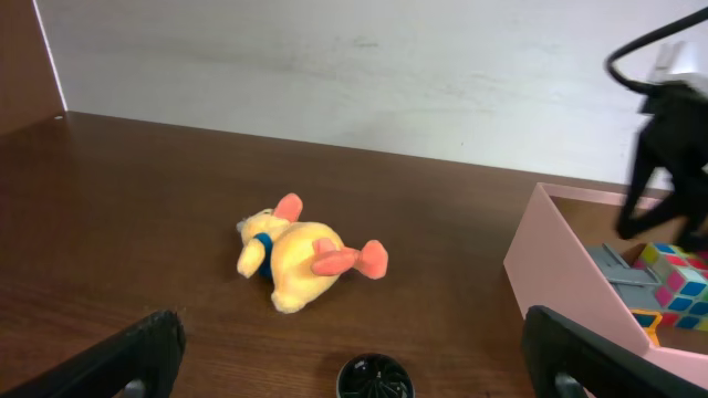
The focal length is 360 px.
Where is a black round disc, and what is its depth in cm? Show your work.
Location: (372, 375)
Edge pixels: (339, 375), (407, 375)
Size in pixels = 407 - 339 = 68 px
True size ≈ 4.7 cm
Distance = focal length × true size / size in pixels = 360 × 4.7 / 68 = 24.9 cm
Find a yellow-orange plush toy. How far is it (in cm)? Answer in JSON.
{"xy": [295, 252], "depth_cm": 29.8}
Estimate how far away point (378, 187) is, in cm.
51.5
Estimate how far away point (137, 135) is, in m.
0.583
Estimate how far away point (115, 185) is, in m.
0.450
